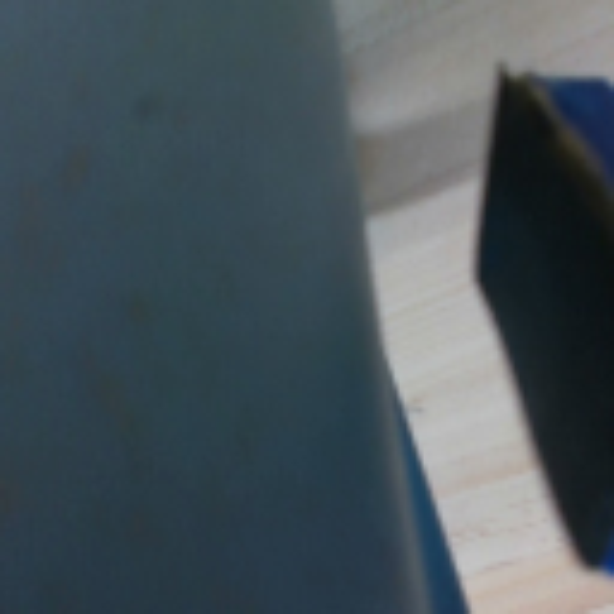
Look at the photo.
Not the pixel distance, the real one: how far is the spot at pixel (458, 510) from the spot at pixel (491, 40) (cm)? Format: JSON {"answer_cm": 11.4}
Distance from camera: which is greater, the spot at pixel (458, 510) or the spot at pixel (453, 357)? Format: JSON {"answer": "spot at pixel (458, 510)"}
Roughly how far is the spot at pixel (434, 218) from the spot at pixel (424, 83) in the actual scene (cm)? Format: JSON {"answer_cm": 2.4}
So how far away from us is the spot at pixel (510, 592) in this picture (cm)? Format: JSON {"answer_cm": 20.9}
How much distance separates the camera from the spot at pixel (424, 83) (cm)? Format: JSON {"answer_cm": 11.3}
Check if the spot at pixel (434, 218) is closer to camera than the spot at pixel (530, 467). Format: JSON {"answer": true}
